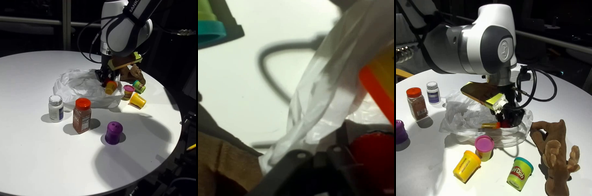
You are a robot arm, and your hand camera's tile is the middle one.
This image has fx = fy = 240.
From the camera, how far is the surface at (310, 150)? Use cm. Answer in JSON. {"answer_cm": 14.1}
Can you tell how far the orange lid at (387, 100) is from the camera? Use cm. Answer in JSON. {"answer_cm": 11.0}
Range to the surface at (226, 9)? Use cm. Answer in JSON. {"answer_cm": 17.7}
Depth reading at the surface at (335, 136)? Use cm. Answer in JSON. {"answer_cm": 14.1}
